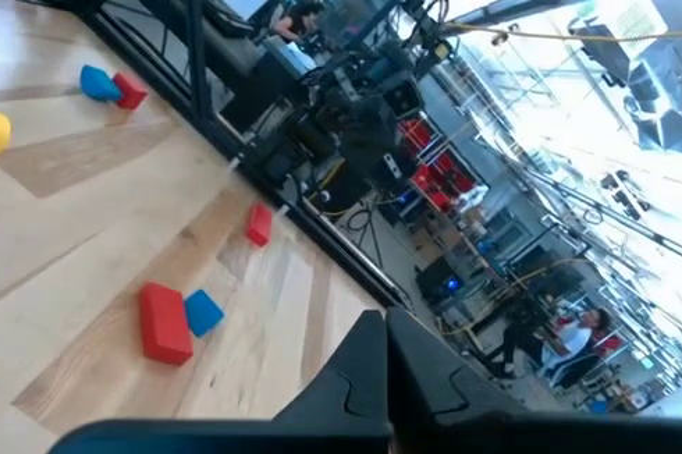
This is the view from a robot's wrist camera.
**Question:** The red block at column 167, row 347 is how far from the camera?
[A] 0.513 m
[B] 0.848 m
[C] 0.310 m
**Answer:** C

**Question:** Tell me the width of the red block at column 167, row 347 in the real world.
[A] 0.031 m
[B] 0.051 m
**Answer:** A

